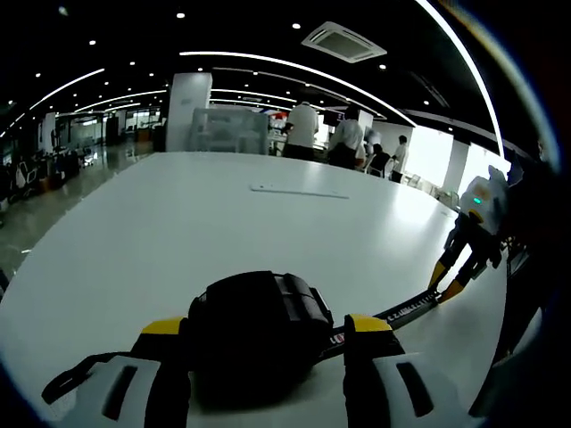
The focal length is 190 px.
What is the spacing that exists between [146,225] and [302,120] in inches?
112.24

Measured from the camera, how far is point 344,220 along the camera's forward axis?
376mm

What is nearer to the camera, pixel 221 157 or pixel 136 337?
pixel 136 337

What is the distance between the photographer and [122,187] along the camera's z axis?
0.349m

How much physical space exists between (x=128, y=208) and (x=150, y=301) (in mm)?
232

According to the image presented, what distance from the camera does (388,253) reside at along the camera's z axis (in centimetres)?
28.8

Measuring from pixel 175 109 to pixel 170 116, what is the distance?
0.713ft

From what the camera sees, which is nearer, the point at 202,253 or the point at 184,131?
the point at 202,253

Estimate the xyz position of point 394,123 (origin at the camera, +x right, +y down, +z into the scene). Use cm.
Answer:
(437.0, -377.7, 517.6)

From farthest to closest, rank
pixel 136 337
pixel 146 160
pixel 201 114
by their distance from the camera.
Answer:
pixel 201 114
pixel 146 160
pixel 136 337

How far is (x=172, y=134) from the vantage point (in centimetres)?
387.6

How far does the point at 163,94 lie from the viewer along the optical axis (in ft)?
12.769

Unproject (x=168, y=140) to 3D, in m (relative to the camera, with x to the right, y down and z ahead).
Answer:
(-2.757, -2.193, 3.911)

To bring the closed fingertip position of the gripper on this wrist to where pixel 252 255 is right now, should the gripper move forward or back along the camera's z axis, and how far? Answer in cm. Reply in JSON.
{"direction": "forward", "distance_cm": 11.8}

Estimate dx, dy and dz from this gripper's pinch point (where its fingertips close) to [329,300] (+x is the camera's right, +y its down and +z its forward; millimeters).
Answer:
(54, 21, 70)

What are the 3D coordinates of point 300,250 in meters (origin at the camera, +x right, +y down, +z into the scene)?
(0.034, 0.033, 0.259)

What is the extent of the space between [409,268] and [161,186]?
0.538 m

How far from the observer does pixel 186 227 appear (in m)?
0.259

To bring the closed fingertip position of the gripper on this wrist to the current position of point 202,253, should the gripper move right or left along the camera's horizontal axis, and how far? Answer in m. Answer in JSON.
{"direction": "left", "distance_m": 0.094}

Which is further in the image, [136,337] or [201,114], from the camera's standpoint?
[201,114]

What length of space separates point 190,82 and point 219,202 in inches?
205.31

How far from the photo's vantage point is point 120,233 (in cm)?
21.2

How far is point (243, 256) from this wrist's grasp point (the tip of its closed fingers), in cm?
12.3

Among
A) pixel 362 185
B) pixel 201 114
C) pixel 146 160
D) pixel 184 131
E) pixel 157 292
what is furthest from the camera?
pixel 184 131

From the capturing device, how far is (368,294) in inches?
7.80

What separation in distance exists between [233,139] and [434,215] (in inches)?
45.43

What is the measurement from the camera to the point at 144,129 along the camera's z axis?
3900 millimetres
